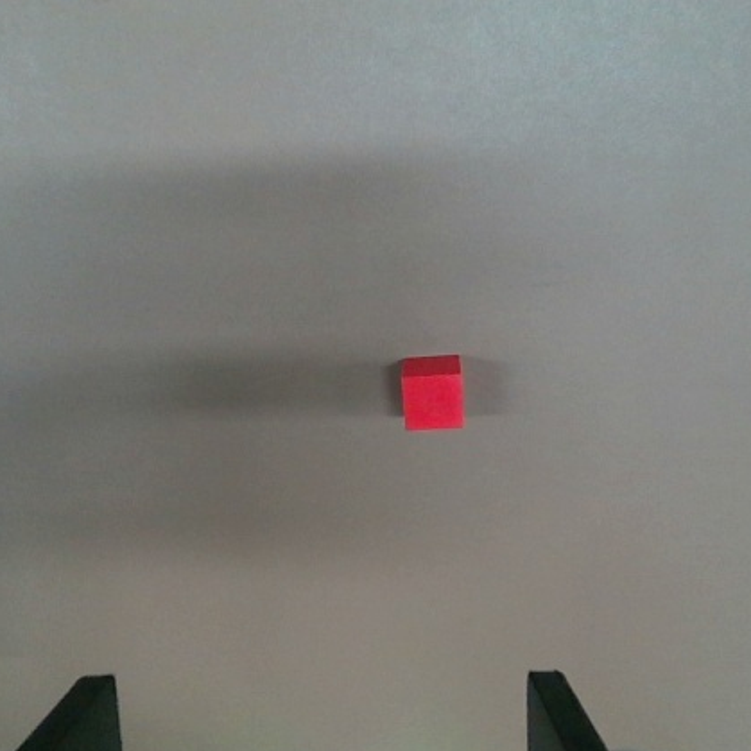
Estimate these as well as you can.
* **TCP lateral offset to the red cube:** right by 4.9 centimeters
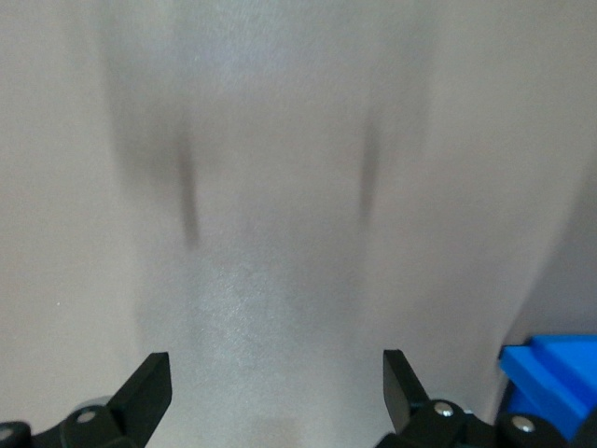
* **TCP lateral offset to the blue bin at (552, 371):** right by 17.3 centimeters
